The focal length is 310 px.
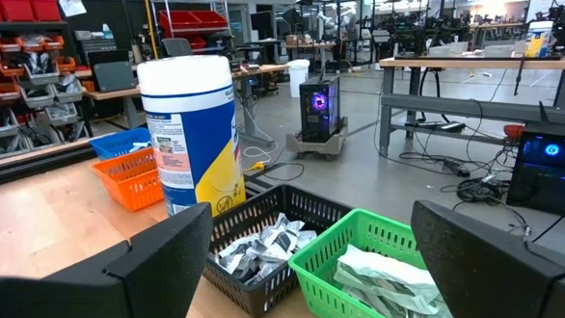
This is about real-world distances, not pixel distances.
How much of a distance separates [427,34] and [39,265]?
2.82 m

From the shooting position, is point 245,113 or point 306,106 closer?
point 306,106

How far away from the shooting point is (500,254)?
0.223 ft

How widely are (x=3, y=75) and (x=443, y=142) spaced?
326.2 centimetres

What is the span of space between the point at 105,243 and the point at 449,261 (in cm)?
41.3

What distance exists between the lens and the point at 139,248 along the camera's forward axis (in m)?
0.07

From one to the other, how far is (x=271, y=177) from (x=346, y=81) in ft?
9.12

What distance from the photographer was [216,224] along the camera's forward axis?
0.34 m

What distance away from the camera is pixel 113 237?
0.40 m

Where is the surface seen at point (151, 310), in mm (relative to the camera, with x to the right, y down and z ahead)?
(-29, 33, 68)

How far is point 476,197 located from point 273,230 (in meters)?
2.10

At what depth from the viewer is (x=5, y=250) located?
1.278 feet

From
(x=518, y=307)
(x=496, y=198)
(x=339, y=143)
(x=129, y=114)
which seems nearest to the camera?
(x=518, y=307)

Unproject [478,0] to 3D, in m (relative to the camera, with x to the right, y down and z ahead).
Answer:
(1.889, -1.528, 2.981)

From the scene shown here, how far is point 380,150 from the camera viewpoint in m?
2.79

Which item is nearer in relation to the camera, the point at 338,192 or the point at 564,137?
the point at 564,137

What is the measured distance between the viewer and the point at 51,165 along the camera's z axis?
0.64 meters

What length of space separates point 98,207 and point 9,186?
0.835 feet

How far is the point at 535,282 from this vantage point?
60 mm

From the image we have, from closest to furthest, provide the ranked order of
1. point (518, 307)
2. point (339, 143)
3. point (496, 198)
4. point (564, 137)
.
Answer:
point (518, 307)
point (564, 137)
point (496, 198)
point (339, 143)

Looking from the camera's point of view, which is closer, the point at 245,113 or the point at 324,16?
the point at 245,113

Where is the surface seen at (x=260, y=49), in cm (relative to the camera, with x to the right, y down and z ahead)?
(-29.9, -150.7, 429.0)

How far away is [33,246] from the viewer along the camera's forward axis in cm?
39.3
